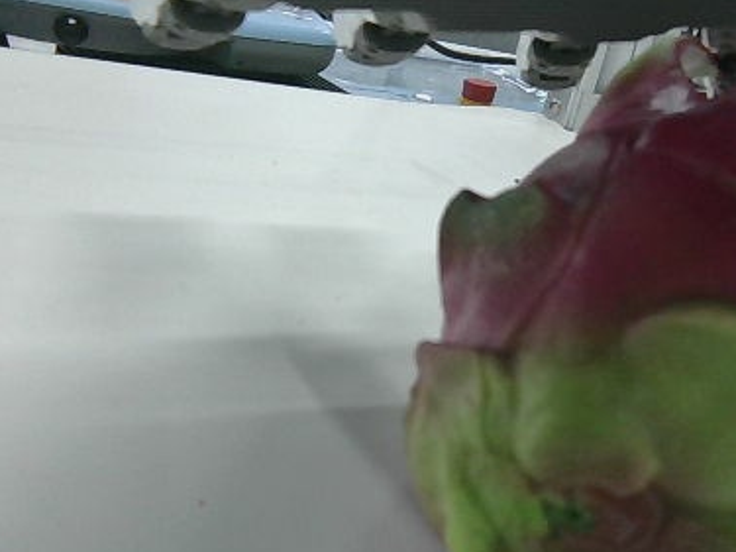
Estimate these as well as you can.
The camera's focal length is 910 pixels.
1. Find the depth of the fruit at 725,389. Report lengths in centimetres.
Somewhere near 11.4cm.
2. Find the depth of the surface at 269,307. Report lengths in centimetres.
Somewhere near 25.9cm.
3. Find the depth of the surface at 287,69. Report lengths in centimetres.
Somewhere near 55.3cm.
4. Find the depth of the surface at 511,199. Report lengths in centimetres.
Somewhere near 14.8cm.
